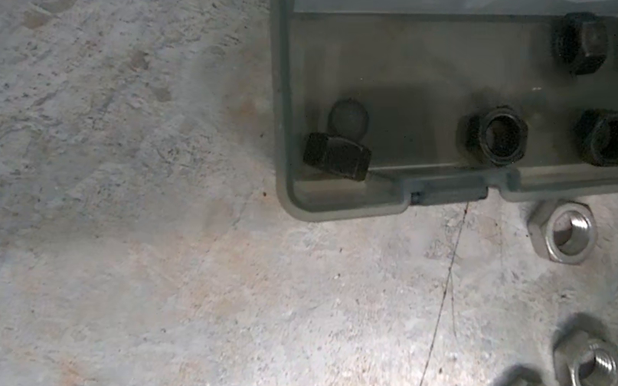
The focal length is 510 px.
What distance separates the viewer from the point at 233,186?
196 mm

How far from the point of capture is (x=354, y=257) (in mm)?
202

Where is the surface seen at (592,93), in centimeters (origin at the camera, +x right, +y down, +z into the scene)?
(12.1, -3.9, 20.2)

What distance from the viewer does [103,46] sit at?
0.188m

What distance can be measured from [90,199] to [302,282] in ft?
0.256

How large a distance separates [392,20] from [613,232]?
129mm

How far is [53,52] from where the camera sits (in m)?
0.187

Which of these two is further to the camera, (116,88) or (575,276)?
(575,276)

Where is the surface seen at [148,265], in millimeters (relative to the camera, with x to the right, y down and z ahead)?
(-54, 23, 195)

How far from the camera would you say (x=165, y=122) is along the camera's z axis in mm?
192

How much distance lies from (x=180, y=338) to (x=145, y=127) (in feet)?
0.232

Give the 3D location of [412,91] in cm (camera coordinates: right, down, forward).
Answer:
(4.1, -3.7, 19.6)

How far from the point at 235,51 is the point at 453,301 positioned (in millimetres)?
124

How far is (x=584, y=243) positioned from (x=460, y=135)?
0.065 metres

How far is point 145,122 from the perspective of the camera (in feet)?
0.628

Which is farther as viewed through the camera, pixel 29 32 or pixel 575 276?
pixel 575 276

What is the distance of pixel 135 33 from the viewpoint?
0.189 metres

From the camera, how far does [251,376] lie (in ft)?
0.661

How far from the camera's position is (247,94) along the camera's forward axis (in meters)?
0.193

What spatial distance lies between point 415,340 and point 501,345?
3.8cm

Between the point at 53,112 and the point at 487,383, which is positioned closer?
the point at 53,112
